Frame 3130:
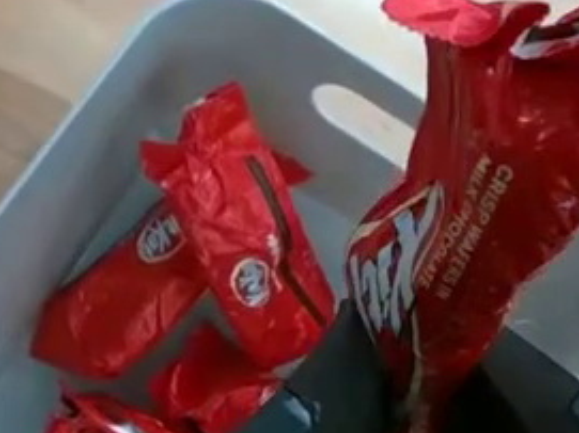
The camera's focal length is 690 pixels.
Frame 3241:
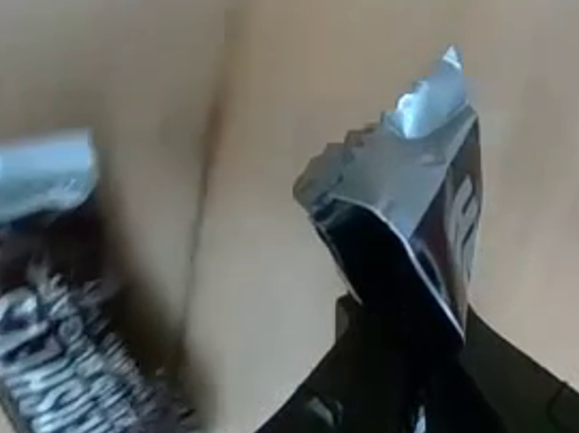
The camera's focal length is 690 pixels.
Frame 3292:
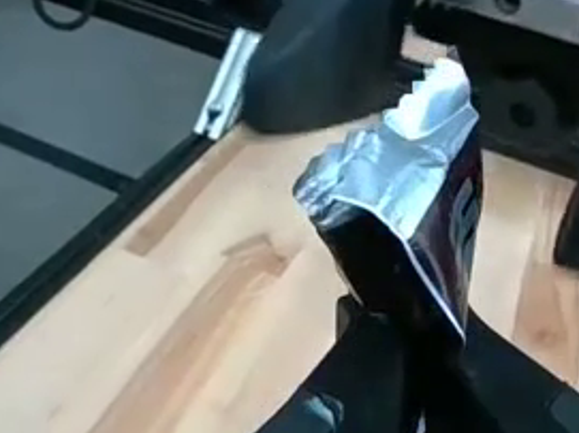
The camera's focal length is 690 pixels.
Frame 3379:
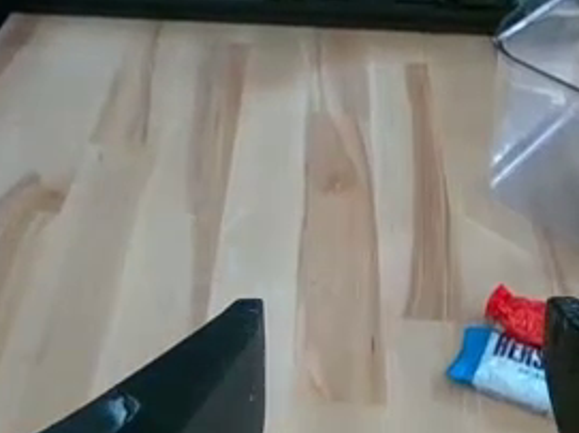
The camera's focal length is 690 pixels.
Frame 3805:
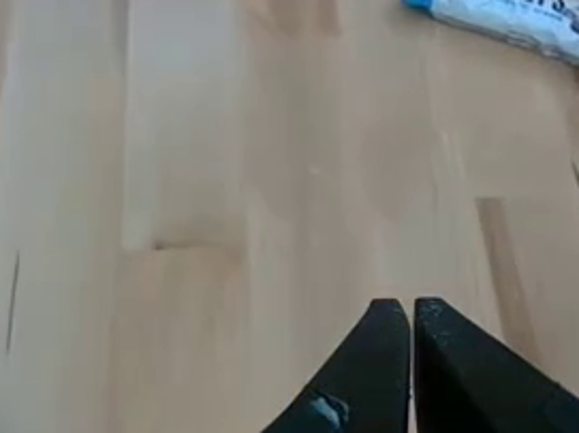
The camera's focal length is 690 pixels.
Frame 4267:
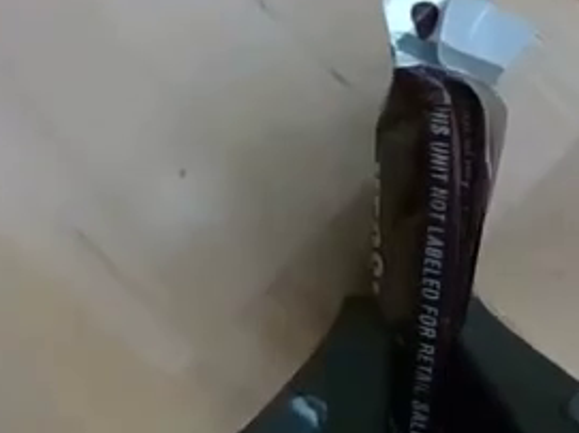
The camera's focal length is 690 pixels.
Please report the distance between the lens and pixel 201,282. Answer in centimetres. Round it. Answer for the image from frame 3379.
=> 36 cm.
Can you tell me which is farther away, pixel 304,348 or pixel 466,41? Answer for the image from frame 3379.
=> Pixel 466,41.
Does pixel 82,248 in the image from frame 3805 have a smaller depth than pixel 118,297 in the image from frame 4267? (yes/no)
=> No.
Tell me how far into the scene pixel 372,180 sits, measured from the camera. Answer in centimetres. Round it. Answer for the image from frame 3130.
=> 21 cm.
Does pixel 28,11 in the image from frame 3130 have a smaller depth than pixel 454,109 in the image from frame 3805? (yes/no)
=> Yes.
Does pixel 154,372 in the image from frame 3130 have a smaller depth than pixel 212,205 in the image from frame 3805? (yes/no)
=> Yes.
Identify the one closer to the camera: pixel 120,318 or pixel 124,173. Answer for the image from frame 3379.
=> Pixel 120,318.
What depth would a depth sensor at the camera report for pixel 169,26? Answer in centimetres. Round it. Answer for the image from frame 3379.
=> 55 cm.
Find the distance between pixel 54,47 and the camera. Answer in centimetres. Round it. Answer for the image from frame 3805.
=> 29 cm.
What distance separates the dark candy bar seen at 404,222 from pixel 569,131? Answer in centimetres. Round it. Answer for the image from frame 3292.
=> 10 cm.
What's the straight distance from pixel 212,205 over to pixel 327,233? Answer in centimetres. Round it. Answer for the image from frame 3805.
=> 4 cm.
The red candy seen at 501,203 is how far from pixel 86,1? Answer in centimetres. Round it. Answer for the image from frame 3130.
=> 21 cm.
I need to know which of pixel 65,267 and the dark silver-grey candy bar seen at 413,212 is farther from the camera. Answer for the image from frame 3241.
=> Pixel 65,267.
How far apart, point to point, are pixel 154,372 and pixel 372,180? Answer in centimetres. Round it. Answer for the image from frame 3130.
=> 8 cm.
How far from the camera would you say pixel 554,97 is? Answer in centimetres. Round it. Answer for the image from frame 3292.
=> 16 cm.
